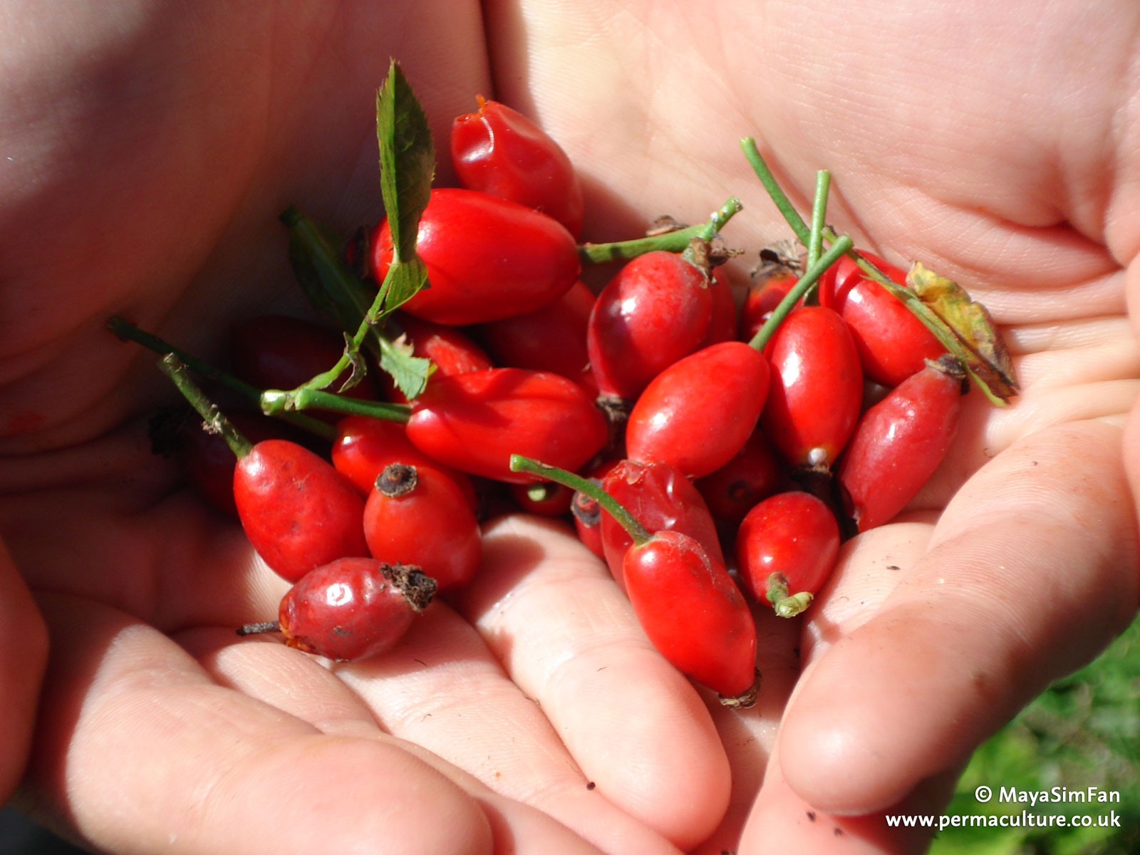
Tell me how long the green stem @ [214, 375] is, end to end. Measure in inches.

approx. 1 in

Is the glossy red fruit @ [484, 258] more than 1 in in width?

no

